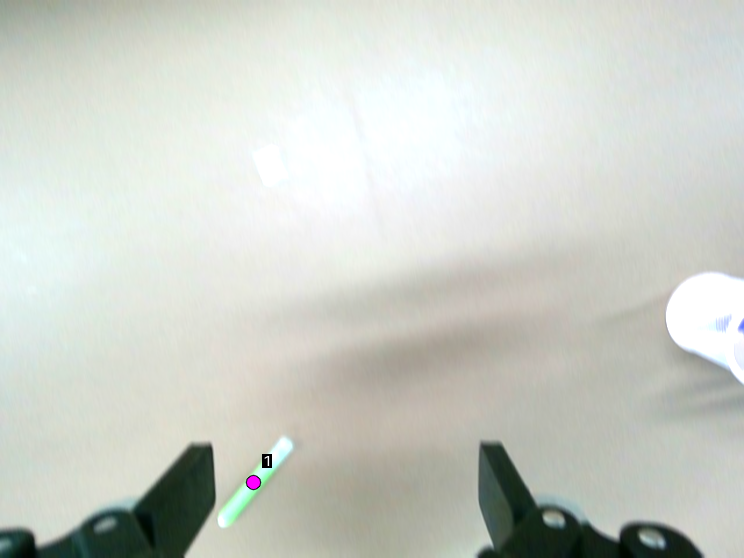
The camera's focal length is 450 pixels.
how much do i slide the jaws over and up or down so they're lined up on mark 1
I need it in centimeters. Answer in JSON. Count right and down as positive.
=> {"right_cm": -13.3, "down_cm": 20.1}
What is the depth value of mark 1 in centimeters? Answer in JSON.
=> {"value_cm": 52.4}
